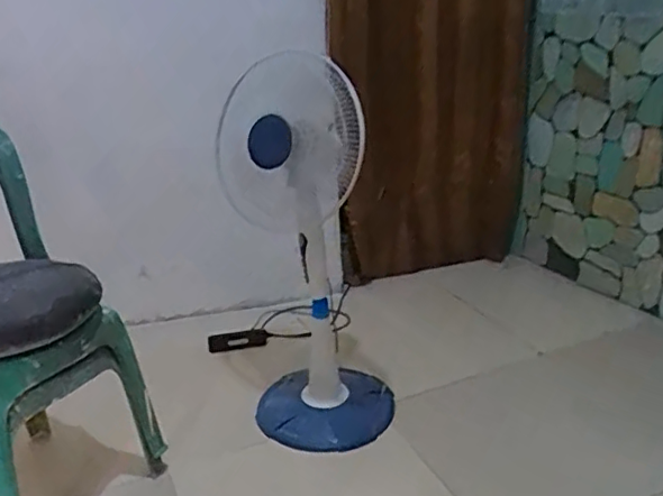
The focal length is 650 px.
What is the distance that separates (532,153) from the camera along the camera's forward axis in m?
2.545

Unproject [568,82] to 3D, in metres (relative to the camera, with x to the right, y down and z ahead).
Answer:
(0.805, -0.564, 2.217)

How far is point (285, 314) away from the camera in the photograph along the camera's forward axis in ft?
7.178

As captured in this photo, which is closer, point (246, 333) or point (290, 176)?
point (290, 176)

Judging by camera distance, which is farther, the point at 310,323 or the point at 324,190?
the point at 310,323

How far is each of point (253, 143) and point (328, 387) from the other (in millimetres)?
856

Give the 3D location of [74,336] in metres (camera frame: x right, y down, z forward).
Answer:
(-0.511, 0.176, 1.297)

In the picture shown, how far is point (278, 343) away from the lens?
219.3cm

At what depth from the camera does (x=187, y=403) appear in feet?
7.324

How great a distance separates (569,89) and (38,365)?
1833 millimetres

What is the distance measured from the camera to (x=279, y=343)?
2192 millimetres

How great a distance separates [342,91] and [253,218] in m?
0.417

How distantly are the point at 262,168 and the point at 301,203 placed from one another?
123 mm

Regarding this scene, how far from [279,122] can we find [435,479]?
975mm

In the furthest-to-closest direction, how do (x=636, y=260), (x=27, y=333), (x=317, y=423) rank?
(x=636, y=260), (x=317, y=423), (x=27, y=333)

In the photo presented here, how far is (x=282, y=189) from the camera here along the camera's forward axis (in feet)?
5.030

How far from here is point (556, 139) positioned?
96.42 inches

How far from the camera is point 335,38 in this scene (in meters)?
2.012

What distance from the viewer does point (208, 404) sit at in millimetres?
2206

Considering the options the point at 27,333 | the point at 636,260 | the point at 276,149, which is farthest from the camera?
the point at 636,260

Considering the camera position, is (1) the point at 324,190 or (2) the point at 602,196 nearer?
(1) the point at 324,190

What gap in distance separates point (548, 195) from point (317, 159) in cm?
155.9

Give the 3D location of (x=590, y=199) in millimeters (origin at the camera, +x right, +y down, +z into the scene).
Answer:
(1054, -199, 2653)
